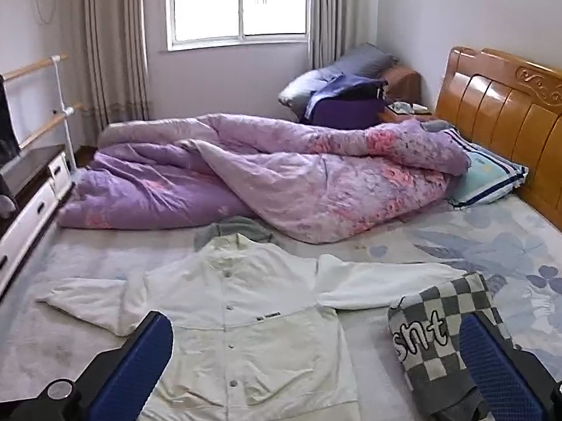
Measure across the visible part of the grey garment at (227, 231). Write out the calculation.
Actual size: about 24.6 cm
Endpoints: (195, 235), (267, 227)
Apparent size = sqrt((267 - 195)^2 + (235 - 227)^2) = 72 px
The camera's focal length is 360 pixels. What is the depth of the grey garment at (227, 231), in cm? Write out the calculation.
Distance = focal length * actual size / apparent size = 360 * 24.6 / 72 = 123.0 cm
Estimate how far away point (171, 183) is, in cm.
133.1
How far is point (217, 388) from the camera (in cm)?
69.3
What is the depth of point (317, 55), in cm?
327.7
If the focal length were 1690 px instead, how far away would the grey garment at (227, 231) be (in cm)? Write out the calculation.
Distance = focal length * actual size / apparent size = 1690 * 24.6 / 72 = 577.4 cm
